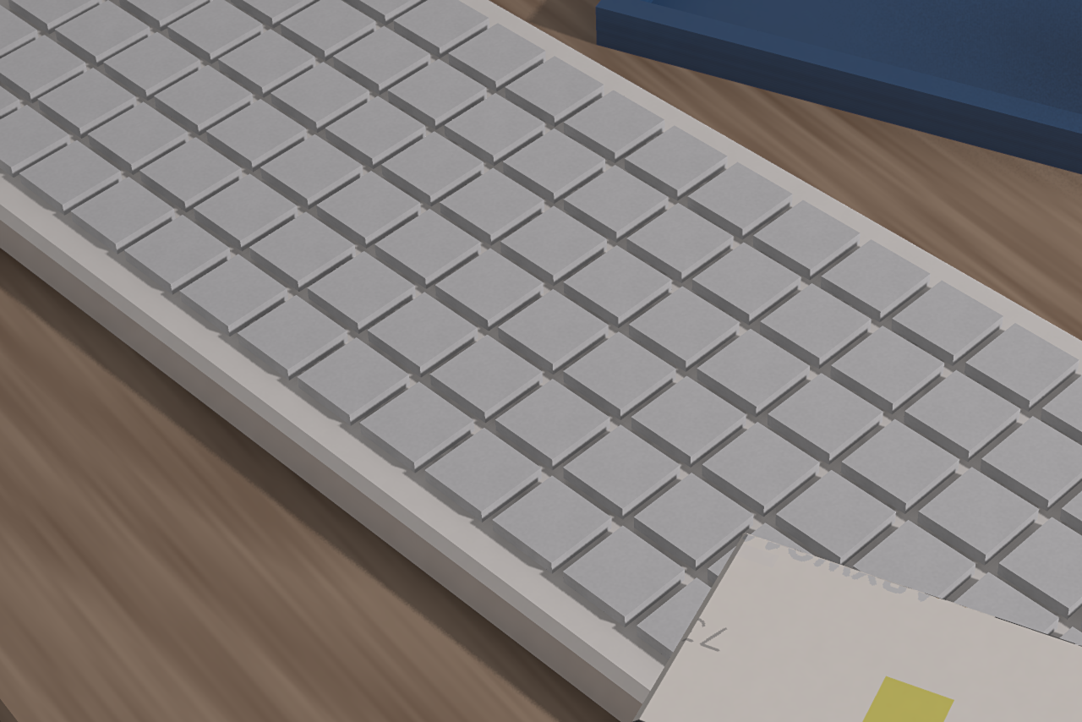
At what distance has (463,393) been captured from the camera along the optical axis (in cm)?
50.5

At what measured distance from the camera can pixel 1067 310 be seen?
541 mm

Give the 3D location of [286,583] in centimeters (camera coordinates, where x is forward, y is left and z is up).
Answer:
(49.3, 5.0, -4.3)

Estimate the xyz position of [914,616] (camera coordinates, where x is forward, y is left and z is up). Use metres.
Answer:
(0.263, -0.039, -0.027)

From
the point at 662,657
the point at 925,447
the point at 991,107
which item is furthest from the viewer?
the point at 991,107

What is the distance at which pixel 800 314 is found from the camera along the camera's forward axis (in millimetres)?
518

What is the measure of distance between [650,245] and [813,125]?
0.244ft

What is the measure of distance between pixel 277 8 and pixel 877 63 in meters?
0.14

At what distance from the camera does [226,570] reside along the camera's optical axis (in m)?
0.50

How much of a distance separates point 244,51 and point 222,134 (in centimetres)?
3.1

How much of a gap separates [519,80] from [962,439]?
147 millimetres

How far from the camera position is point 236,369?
517 millimetres

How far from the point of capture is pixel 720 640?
26.1cm

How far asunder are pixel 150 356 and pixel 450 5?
0.12 metres

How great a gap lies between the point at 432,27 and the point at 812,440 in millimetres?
160

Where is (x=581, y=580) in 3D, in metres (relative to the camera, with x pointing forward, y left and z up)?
(0.468, -0.008, -0.041)

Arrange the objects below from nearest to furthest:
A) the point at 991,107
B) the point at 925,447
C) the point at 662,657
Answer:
the point at 662,657, the point at 925,447, the point at 991,107

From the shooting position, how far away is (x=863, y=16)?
61.5 cm

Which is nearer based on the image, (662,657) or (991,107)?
(662,657)

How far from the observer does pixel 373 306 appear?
20.67 inches

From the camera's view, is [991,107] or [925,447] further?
[991,107]

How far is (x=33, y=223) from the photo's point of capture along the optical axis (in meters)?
0.55

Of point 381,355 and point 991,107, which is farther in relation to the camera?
point 991,107
